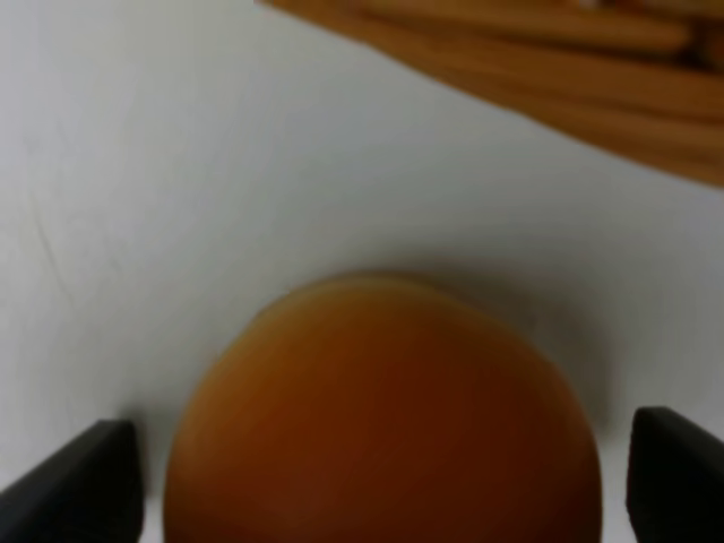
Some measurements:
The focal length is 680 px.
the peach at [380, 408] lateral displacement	left: 2 mm
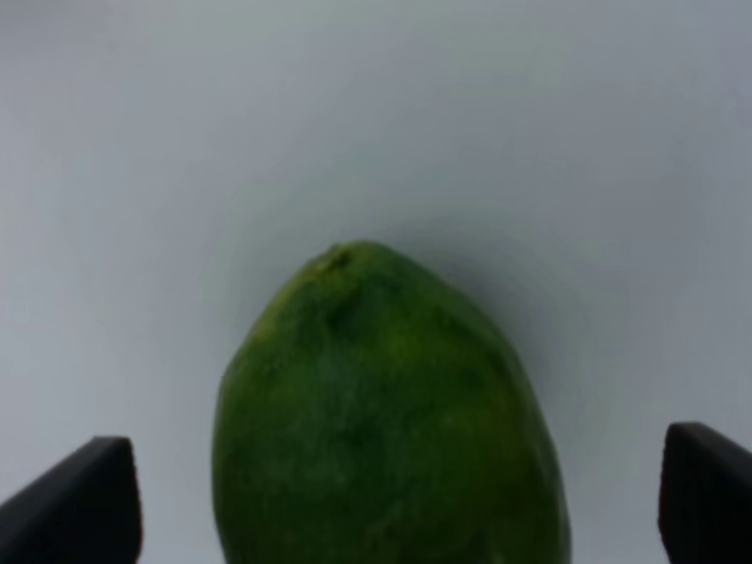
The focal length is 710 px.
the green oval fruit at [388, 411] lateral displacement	left: 3 mm
